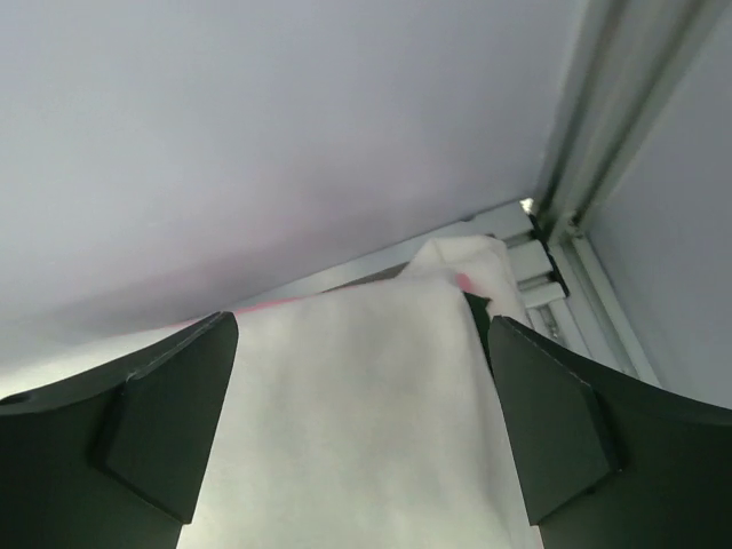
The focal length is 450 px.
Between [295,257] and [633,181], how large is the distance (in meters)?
0.18

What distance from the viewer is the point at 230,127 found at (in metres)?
0.15

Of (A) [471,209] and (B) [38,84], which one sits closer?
(B) [38,84]

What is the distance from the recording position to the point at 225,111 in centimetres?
14.6

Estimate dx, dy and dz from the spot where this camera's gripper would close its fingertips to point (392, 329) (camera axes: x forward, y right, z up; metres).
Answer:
(0.064, 0.015, -0.009)

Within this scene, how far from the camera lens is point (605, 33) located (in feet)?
0.51

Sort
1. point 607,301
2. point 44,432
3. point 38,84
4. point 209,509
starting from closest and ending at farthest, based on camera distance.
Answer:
point 44,432
point 38,84
point 209,509
point 607,301

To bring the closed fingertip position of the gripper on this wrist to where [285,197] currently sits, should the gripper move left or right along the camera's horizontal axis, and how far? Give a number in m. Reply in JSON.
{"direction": "left", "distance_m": 0.034}

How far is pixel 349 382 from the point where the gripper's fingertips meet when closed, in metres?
0.07

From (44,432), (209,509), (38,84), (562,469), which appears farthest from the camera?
(209,509)

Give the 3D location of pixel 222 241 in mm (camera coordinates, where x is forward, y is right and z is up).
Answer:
(219, -71, 16)

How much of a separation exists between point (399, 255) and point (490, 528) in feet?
0.50

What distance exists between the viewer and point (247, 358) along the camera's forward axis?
0.22 meters

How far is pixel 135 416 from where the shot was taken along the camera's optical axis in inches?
3.43

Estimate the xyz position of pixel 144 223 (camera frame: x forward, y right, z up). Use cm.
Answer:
(18.8, -9.4, 2.1)

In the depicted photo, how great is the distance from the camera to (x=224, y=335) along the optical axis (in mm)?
140

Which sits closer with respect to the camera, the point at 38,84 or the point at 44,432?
the point at 44,432

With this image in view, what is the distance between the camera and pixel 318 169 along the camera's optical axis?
18.9 cm

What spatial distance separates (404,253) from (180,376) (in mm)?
186

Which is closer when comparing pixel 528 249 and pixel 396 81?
pixel 396 81

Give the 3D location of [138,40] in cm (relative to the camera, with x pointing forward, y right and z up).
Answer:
(11.7, -6.0, 6.2)

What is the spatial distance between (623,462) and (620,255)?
0.19 metres

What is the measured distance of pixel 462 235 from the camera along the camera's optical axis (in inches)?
10.71

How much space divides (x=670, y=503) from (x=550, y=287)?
214mm

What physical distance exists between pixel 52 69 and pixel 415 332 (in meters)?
0.16

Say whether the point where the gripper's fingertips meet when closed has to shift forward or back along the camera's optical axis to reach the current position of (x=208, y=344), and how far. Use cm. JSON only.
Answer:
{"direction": "back", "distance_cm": 2.4}

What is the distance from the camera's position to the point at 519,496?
0.19m
